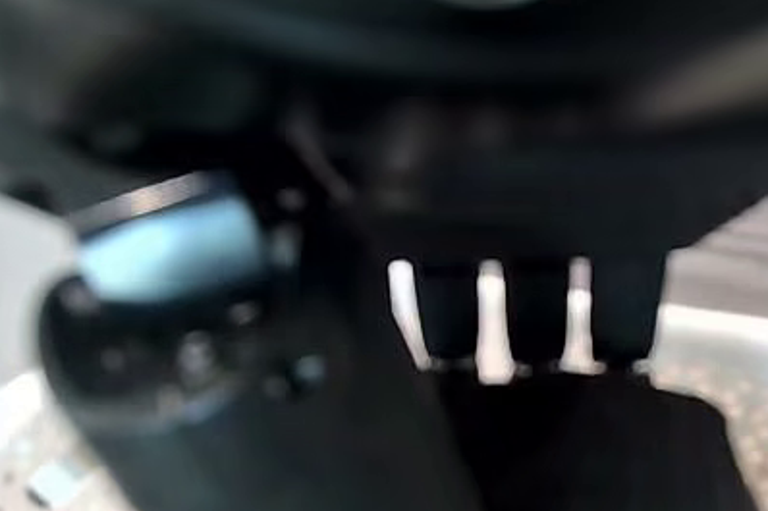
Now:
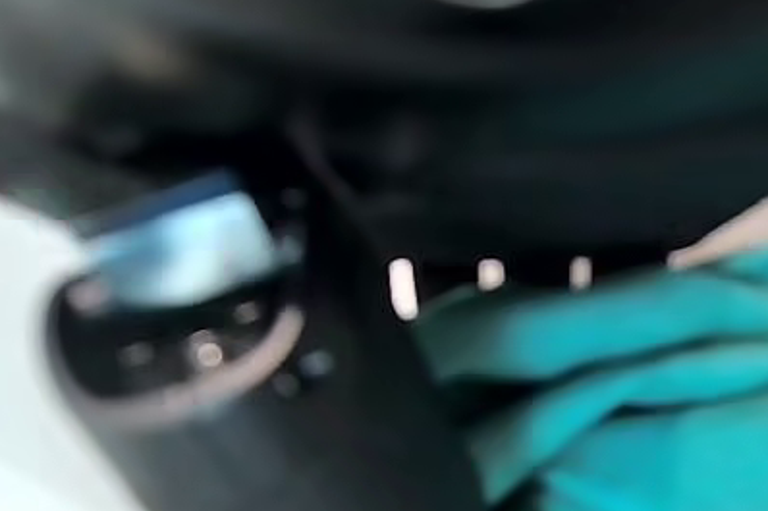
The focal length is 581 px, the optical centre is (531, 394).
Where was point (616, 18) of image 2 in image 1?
on the gripper
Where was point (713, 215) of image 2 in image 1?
on the gripper
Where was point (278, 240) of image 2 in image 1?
on the gripper
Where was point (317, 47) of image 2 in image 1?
on the gripper
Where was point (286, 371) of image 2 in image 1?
on the gripper
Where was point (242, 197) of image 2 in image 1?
on the gripper
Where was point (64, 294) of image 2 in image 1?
on the gripper
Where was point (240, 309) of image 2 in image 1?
on the gripper
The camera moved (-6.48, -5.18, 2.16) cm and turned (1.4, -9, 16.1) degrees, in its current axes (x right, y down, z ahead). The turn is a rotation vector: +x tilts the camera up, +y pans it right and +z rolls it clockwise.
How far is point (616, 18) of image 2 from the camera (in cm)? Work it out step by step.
Match in image 1: it moves with the camera, so can't triangulate
Depth by eye: about 4.3 cm
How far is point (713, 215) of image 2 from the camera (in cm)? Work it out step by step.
Match in image 1: it moves with the camera, so can't triangulate
Depth by eye: about 7.5 cm
